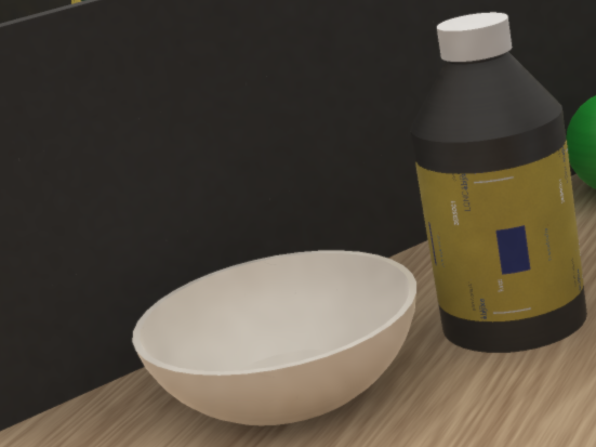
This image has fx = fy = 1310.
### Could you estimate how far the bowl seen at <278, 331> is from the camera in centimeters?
59.7

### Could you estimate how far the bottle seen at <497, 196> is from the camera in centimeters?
53.5

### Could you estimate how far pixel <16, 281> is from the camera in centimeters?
57.3

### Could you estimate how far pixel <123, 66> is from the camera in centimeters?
58.3

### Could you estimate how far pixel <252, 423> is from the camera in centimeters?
52.4

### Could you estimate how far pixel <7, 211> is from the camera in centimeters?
56.4

